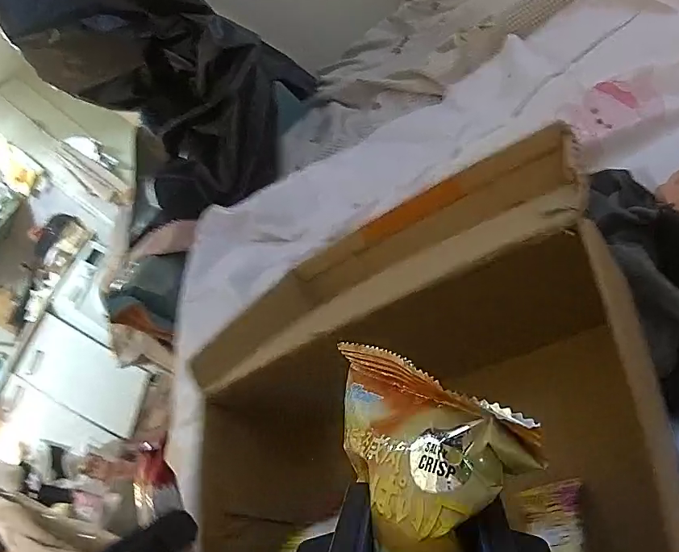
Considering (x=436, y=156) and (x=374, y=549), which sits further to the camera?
(x=436, y=156)

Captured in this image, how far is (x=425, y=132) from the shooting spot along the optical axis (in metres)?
0.751

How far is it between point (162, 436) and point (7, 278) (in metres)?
1.634

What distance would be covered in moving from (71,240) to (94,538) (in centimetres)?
205.2

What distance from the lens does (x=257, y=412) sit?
361 mm

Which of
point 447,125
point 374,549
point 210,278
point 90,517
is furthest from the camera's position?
point 90,517

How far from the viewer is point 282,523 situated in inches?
13.28

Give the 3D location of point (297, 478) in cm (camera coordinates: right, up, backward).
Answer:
(-3.6, -15.7, -36.9)

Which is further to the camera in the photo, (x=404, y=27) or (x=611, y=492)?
(x=404, y=27)

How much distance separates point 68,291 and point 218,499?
9.160 ft

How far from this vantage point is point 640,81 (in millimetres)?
385

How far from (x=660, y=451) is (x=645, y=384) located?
3.1cm

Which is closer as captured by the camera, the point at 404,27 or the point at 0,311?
the point at 404,27

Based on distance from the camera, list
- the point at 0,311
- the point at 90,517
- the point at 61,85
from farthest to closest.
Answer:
the point at 0,311, the point at 90,517, the point at 61,85

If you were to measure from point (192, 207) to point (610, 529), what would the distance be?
2.314 feet

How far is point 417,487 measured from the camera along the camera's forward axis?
9.4 centimetres

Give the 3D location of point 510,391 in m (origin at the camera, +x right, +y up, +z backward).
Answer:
(0.105, -0.070, -0.288)

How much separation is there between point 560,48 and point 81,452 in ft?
8.277

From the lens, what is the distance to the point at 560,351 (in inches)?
10.87

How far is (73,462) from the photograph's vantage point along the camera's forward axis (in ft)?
6.762

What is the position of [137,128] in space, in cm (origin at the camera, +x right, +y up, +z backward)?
(-42.8, 32.0, -95.8)

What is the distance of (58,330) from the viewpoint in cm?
250.6

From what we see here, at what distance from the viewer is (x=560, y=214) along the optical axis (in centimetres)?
21.3
